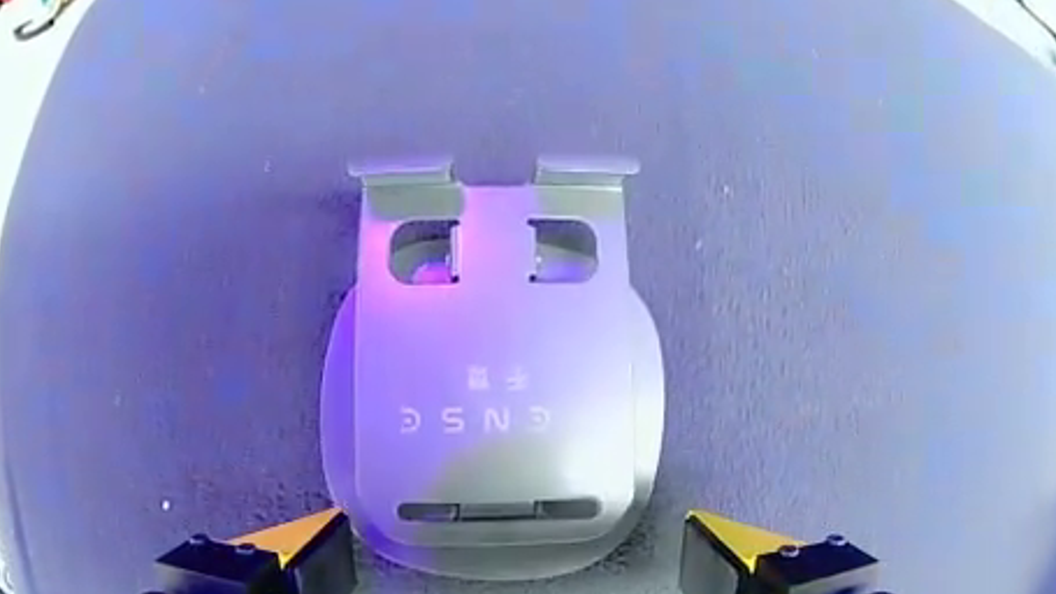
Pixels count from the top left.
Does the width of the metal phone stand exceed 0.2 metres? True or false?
False
